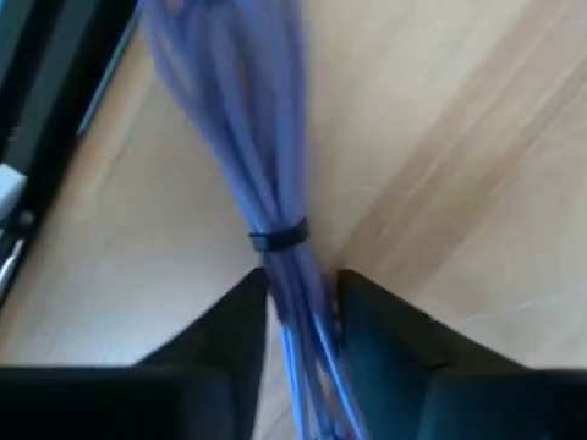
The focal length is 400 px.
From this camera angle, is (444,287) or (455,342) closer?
(455,342)

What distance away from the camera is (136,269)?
10.9cm

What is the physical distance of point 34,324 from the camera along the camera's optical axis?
11.5 centimetres

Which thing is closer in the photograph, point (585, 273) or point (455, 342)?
point (455, 342)

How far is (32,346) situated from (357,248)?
10.3 cm

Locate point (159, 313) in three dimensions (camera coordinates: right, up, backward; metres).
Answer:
(-0.039, -0.027, -0.114)

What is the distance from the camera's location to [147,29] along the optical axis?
88 millimetres

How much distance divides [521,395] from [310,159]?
0.229 feet

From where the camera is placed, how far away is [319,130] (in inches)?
3.87

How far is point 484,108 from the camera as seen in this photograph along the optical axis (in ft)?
0.319

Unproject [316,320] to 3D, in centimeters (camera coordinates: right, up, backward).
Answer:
(0.6, -2.6, -10.2)

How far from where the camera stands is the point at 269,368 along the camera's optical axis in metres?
0.113

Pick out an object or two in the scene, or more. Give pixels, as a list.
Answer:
- black tie [278,236]

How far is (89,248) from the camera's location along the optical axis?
0.108 metres

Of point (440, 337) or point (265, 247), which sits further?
point (265, 247)

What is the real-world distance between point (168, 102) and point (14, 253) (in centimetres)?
6.2

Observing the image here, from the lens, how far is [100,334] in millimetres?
116

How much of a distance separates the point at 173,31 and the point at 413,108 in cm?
5.9
